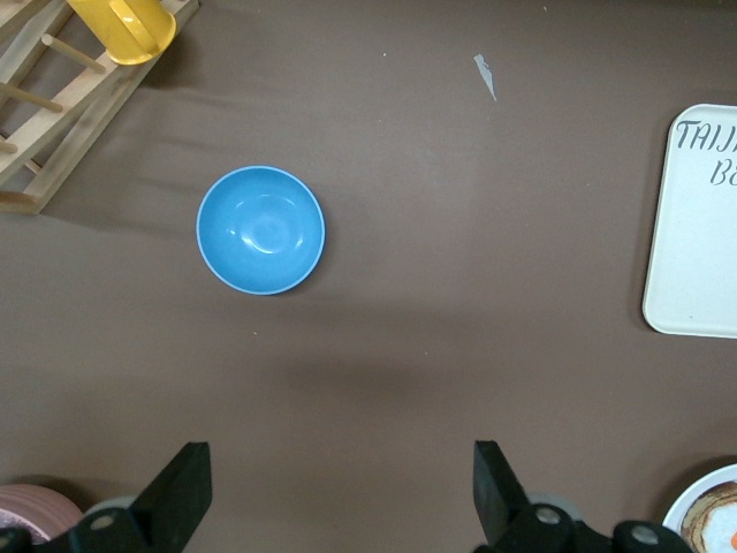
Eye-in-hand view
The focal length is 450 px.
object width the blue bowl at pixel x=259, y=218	0.134 m
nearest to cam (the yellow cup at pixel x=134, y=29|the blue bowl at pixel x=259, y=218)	the yellow cup
